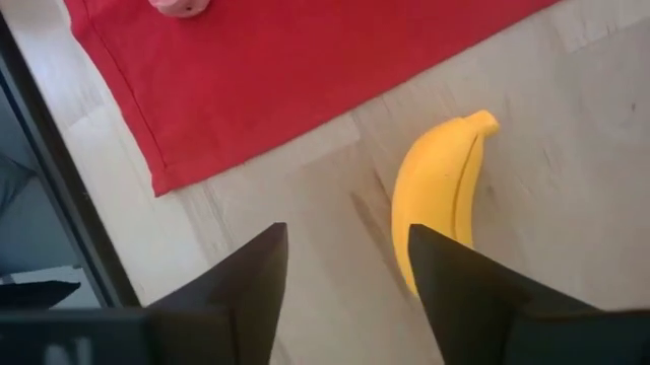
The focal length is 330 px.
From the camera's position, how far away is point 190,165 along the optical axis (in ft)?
0.65

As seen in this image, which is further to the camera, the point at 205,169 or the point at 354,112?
the point at 205,169

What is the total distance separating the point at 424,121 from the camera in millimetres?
158

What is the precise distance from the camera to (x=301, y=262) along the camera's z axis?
7.46 inches

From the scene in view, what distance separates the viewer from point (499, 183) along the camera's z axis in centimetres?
15.3

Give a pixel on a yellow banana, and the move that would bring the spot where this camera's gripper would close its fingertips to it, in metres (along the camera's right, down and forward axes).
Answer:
[437, 198], offset (0.036, -0.012, 0.025)

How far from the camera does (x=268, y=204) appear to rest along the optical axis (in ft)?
0.62

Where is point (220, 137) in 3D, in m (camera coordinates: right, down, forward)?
(-0.059, -0.025, 0.189)

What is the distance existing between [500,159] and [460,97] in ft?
0.11

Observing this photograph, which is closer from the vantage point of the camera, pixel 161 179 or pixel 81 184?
pixel 161 179

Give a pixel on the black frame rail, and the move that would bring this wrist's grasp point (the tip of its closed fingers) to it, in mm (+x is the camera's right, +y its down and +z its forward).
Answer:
[61,203], offset (-199, -2, 124)

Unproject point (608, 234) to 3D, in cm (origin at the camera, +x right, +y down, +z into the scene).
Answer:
(12.6, 2.4, 14.3)

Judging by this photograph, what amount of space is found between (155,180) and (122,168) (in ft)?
0.11

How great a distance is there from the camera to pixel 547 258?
15.2 cm

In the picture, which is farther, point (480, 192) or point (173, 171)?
point (173, 171)

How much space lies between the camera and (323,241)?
183mm

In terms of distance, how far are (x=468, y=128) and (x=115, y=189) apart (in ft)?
0.73

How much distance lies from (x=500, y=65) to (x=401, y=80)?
4.3 cm

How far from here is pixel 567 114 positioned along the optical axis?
14.1cm
